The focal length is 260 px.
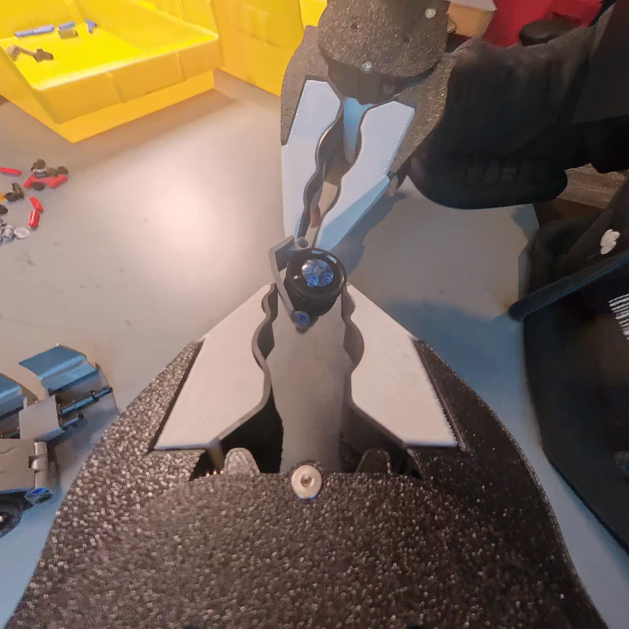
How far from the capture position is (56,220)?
21.5cm

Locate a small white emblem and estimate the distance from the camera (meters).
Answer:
(609, 237), 0.176 meters

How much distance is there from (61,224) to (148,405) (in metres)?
0.237

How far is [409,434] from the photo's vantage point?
0.213 feet

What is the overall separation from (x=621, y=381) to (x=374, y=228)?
0.192 m

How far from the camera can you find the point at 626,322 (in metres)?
0.148

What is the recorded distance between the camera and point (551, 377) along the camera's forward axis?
0.579ft

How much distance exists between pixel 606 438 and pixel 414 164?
27.1 centimetres

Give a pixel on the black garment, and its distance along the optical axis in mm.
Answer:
(578, 340), 172 mm

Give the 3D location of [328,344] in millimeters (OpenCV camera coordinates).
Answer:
(10, 21, 186)

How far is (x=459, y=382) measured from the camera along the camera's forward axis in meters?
0.079

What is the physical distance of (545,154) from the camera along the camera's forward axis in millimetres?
273

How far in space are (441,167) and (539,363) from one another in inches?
8.11

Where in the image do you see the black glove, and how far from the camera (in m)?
(493, 175), 0.271 m

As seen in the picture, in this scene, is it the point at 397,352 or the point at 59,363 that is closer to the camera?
the point at 397,352

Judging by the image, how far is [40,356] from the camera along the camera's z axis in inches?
5.48

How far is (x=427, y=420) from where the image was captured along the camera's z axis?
68 mm

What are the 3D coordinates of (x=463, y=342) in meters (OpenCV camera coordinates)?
(0.111, 0.021, 0.197)

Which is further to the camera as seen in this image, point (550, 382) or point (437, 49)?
point (550, 382)

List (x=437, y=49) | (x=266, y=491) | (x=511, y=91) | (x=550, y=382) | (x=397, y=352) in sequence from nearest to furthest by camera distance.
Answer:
(x=266, y=491), (x=397, y=352), (x=437, y=49), (x=550, y=382), (x=511, y=91)
